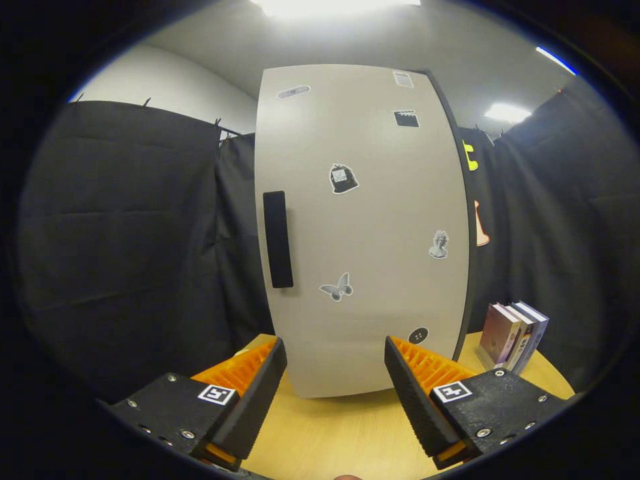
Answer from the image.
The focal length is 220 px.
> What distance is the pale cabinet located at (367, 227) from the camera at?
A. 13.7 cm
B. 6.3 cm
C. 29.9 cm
C
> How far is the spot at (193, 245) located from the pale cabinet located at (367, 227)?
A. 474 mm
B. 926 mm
B
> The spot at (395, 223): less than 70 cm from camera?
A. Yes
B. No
A
